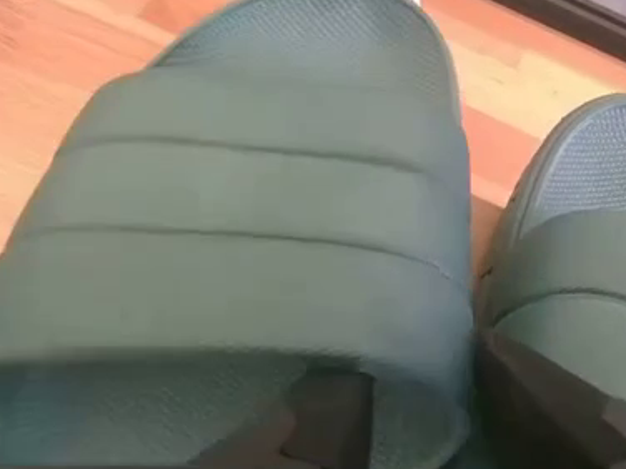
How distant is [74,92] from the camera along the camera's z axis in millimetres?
366

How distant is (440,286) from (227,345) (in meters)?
0.041

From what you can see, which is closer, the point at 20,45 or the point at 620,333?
the point at 620,333

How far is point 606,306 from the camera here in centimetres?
11.1

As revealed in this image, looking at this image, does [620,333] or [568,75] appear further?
[568,75]

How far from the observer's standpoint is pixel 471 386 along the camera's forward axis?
3.92 inches

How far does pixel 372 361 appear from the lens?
0.279 feet

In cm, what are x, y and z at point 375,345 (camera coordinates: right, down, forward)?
(1.1, 1.9, 9.0)

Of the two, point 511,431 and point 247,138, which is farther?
point 247,138

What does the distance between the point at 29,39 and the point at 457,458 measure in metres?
0.388

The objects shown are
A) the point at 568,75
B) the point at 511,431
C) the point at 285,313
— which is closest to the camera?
the point at 511,431

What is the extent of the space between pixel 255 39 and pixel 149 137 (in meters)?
0.053

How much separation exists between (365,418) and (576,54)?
39.5 centimetres

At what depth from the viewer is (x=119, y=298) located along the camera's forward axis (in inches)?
4.16

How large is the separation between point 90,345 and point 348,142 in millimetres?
66

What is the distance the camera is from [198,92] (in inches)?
5.21

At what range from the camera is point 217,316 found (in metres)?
0.102

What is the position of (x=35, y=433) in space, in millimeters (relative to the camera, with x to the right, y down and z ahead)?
(-56, 41, 115)

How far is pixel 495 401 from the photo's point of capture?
0.283 feet

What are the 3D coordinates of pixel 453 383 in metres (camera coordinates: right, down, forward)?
(0.026, 0.027, 0.095)

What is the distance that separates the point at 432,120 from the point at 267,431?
0.087 m

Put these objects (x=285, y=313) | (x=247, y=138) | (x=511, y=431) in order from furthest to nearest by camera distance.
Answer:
1. (x=247, y=138)
2. (x=285, y=313)
3. (x=511, y=431)

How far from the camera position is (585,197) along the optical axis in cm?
14.6
